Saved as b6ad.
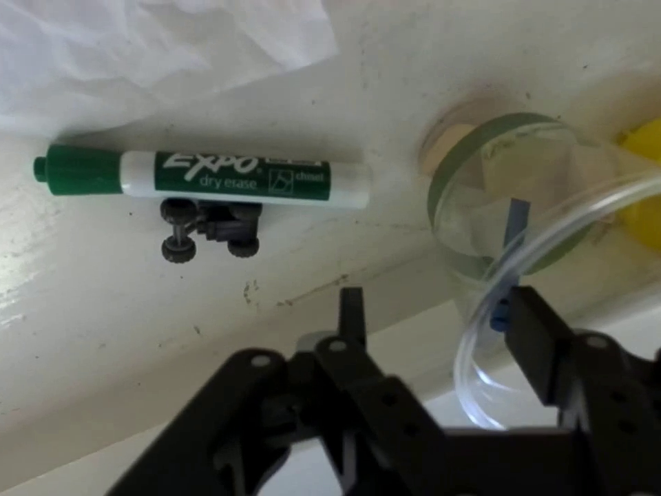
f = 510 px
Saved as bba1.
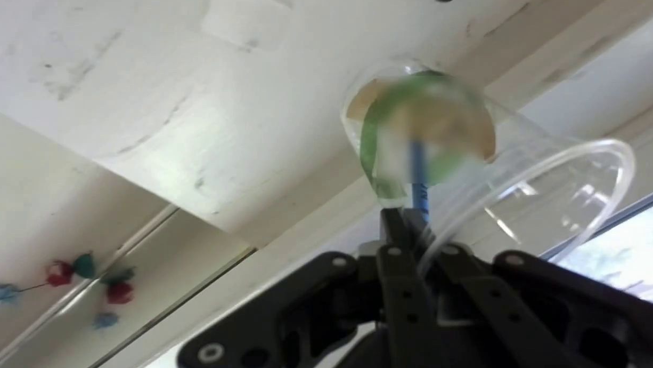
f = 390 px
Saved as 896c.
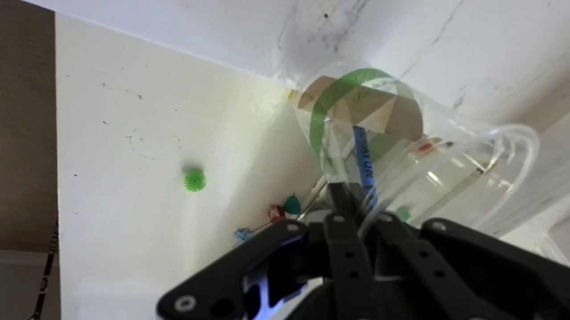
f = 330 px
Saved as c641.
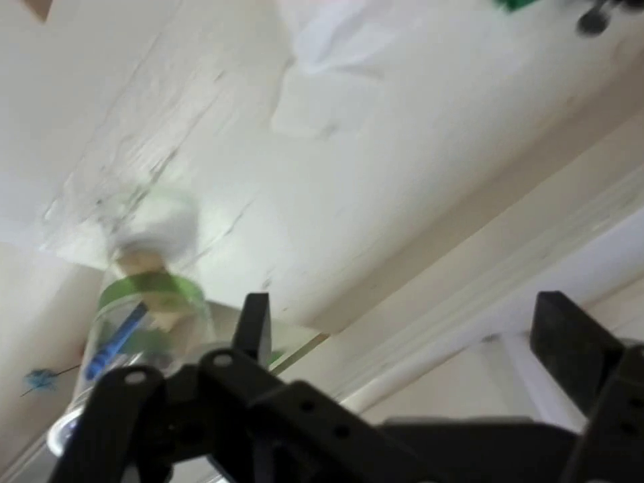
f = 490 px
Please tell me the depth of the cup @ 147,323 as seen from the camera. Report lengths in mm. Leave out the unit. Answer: 270
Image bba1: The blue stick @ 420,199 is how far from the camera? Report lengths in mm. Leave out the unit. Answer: 163
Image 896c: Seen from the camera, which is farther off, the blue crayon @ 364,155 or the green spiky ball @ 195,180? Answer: green spiky ball
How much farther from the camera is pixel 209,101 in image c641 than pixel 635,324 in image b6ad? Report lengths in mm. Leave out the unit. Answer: 57
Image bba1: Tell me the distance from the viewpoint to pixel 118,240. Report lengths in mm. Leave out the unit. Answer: 669
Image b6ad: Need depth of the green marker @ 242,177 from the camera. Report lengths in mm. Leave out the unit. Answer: 190
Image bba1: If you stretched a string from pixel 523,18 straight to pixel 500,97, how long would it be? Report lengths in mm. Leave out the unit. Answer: 63
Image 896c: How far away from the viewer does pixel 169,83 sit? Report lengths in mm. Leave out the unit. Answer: 451
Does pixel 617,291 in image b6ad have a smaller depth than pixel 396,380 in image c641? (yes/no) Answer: yes
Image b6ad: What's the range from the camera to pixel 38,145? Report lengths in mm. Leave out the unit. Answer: 188
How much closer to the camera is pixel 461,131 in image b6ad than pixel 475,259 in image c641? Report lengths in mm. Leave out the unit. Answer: 158
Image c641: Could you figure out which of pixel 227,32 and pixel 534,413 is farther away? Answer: pixel 534,413
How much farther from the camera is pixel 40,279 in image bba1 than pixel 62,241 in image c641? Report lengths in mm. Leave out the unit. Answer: 405
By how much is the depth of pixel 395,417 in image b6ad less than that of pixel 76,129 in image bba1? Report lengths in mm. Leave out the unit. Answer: 203
